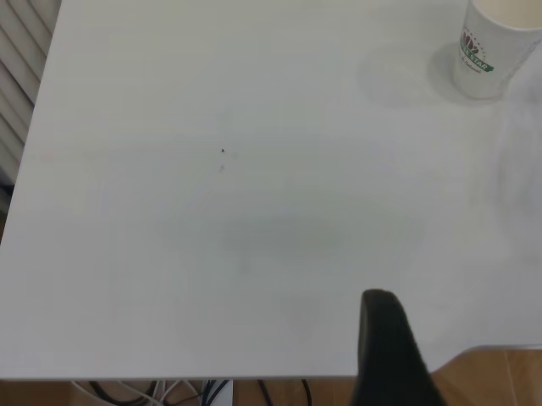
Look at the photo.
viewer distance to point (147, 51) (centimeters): 62.1
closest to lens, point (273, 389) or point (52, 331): point (52, 331)
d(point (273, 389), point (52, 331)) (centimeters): 90.1
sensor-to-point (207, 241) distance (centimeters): 50.8
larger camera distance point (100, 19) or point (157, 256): point (100, 19)
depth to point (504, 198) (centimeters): 51.2
